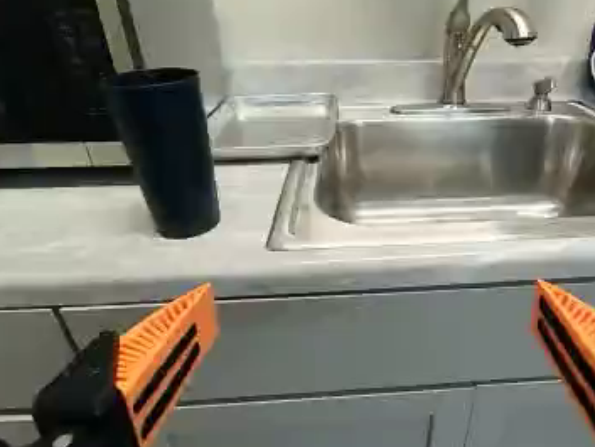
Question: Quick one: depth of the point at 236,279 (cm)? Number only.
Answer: 42.3

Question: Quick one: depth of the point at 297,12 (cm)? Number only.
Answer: 84.4

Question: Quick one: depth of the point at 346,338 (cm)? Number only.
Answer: 45.5

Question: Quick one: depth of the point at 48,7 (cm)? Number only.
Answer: 48.8

